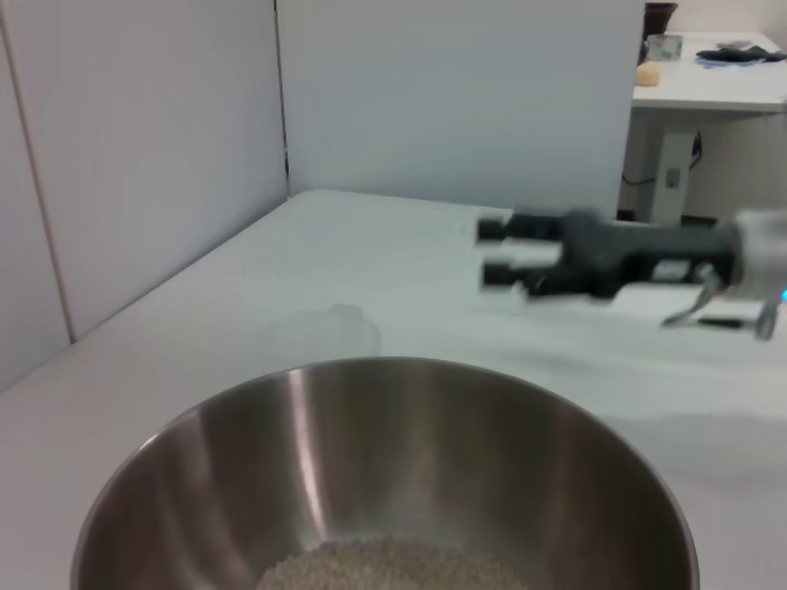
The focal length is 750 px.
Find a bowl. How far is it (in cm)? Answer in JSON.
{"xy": [431, 451], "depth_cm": 37.5}
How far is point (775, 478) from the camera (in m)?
0.427
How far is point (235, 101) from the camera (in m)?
0.751
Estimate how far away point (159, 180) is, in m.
0.649
